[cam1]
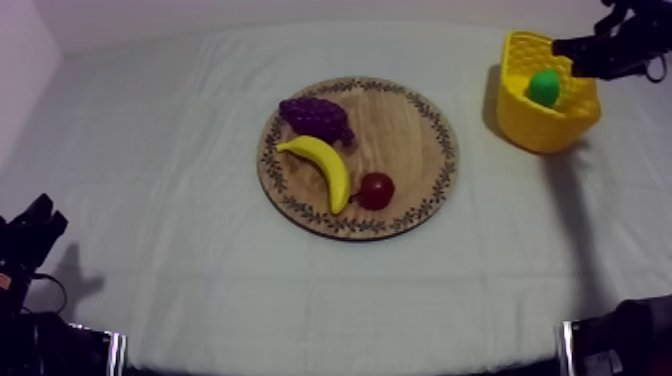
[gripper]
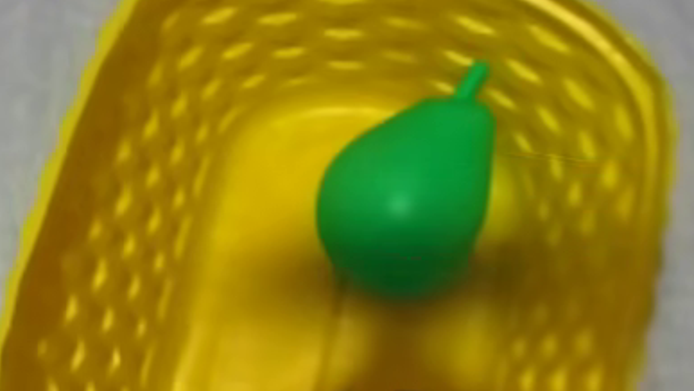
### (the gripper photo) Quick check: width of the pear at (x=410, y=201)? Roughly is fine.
0.07m or so.

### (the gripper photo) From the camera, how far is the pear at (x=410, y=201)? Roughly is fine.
Close to 0.24m.

